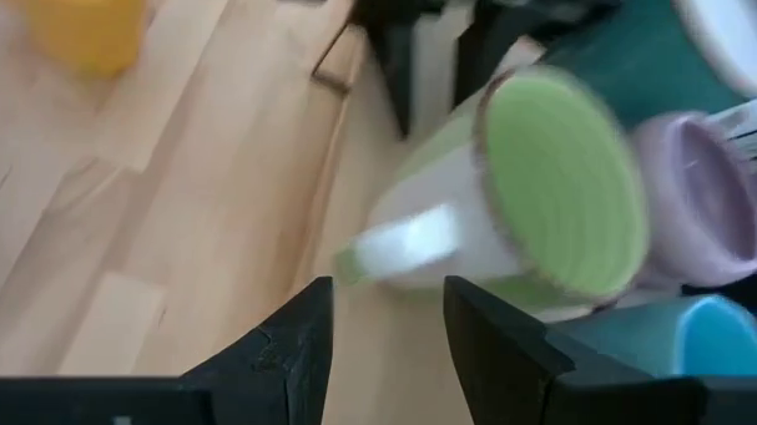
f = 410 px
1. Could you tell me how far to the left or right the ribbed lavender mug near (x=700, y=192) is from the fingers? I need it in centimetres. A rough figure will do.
right: 17 cm
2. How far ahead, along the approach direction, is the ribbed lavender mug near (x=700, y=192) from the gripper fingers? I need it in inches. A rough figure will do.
4 in
